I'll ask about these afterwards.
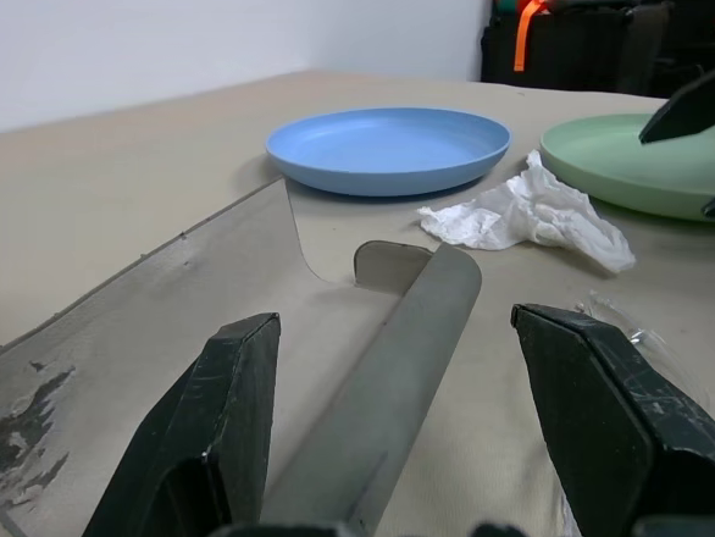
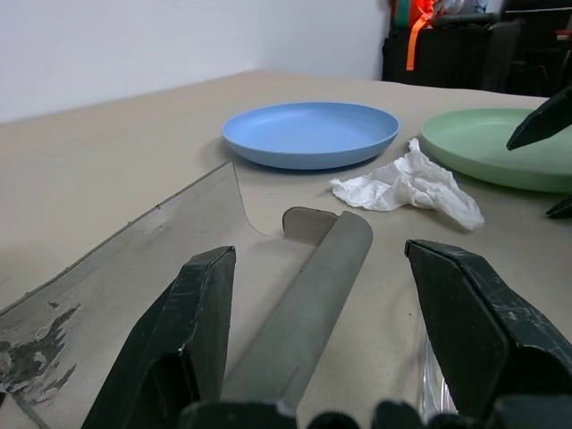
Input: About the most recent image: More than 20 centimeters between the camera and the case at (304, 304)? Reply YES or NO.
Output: NO
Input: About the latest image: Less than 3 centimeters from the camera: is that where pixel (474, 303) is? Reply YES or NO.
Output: NO
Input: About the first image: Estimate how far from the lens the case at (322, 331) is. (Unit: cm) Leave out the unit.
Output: 20.0
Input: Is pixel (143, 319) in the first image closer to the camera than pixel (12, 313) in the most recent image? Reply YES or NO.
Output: NO
